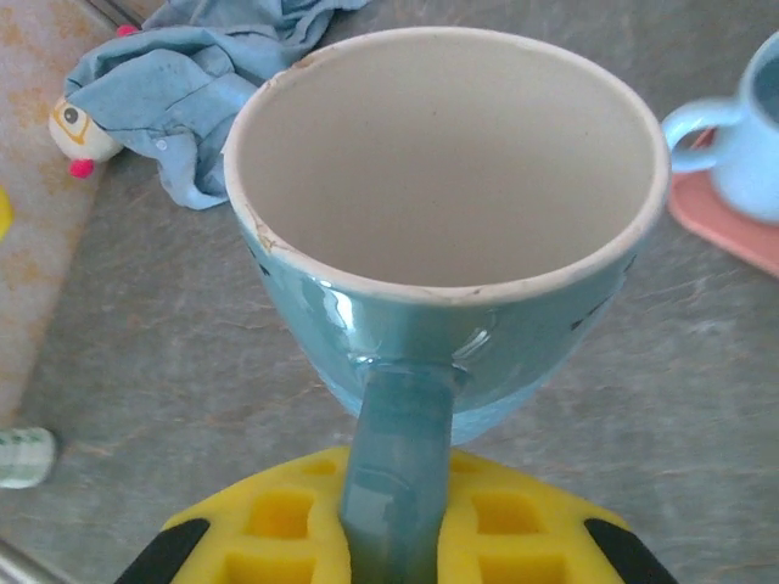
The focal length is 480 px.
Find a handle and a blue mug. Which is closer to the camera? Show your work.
Handle: pixel (396, 487), depth ≈ 6.4 cm
Blue mug: pixel (447, 191), depth ≈ 13.3 cm
Comparison: 6.4 < 13.3
Answer: handle
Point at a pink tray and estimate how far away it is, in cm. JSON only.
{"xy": [696, 206], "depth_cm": 33.2}
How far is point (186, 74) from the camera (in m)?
0.507
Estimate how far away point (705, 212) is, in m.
0.329
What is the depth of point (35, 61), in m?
0.639
